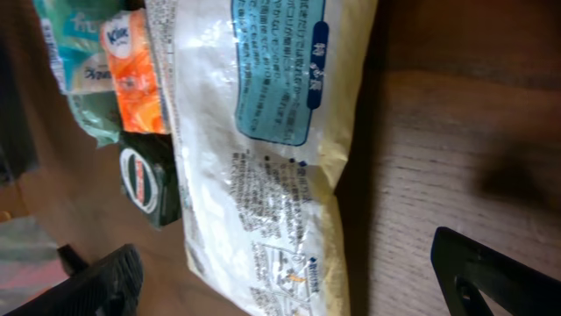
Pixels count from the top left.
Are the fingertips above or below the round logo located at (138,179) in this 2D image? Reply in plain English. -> The fingertips appear below the round logo located at (138,179) in the 2D image.
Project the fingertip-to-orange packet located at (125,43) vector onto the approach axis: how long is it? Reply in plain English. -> Estimated 11.2 centimetres.
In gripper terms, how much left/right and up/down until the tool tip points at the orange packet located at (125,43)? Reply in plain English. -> It needs 9.3 centimetres to the left and 6.3 centimetres up.
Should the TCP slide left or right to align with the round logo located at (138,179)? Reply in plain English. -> Left!
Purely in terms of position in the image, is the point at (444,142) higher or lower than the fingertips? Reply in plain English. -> The point at (444,142) is higher in the image.
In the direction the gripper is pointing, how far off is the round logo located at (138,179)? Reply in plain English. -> That'd be 12.9 centimetres.
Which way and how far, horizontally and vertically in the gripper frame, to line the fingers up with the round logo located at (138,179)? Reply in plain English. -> In the gripper's frame, pointing the fingers straight at the round logo located at (138,179) calls for a shift of 11.4 centimetres to the left and 4.1 centimetres down.
